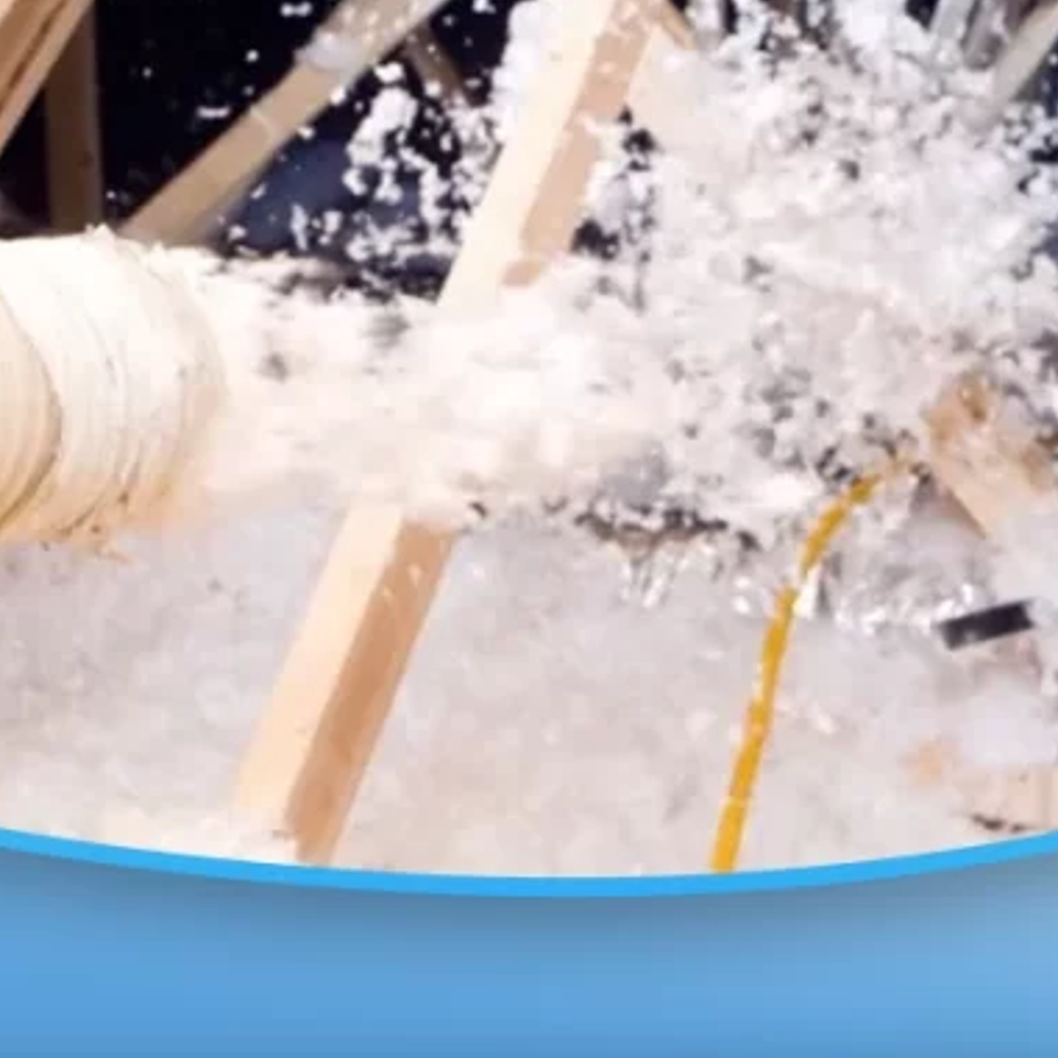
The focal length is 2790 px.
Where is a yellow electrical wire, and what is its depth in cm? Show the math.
Location: (780, 658)
Opposite edges: (708, 867), (892, 455)
Size in pixels = √((892 − 708)² + (867 − 455)²) = 451 px
Physical size ≈ 29.5 cm
Depth = focal length × physical size ÷ size in pixels = 2790 × 29.5 ÷ 451 = 182.5 cm
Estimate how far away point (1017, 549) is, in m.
2.240
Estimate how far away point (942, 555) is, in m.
2.299
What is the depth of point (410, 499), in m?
1.411
